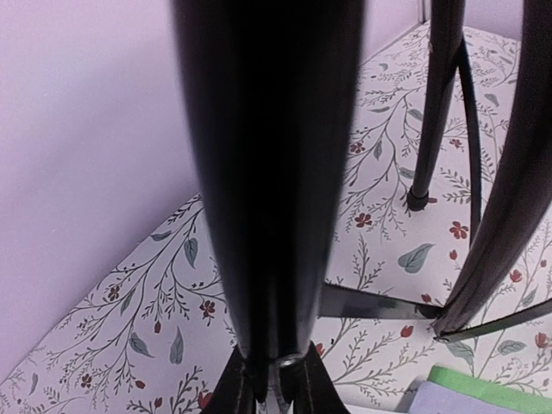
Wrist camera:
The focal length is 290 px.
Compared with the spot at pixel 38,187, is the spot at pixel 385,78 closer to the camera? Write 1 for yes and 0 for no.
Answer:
0
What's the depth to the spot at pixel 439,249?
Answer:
The camera is 19.7 centimeters from the spot at pixel 439,249.
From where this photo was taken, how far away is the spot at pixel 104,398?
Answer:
Close to 18.3 centimeters.
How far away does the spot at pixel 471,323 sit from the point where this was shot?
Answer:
Its depth is about 15.7 centimeters.
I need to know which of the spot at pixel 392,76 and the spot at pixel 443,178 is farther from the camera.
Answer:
The spot at pixel 392,76 is further away.
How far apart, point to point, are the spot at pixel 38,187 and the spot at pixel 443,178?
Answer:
~35.7 centimeters
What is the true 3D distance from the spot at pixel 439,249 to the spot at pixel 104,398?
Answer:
roughly 30.0 centimeters
